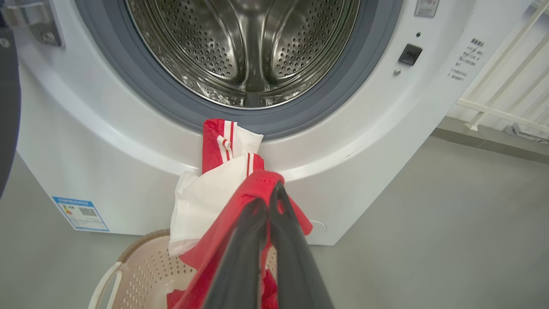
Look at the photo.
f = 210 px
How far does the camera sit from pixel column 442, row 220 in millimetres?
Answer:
677
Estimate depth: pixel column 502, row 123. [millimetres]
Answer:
1099
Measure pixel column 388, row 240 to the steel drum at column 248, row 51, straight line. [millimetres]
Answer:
620
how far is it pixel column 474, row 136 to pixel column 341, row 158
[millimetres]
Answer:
1234
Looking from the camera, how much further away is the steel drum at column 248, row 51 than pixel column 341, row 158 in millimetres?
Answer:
169
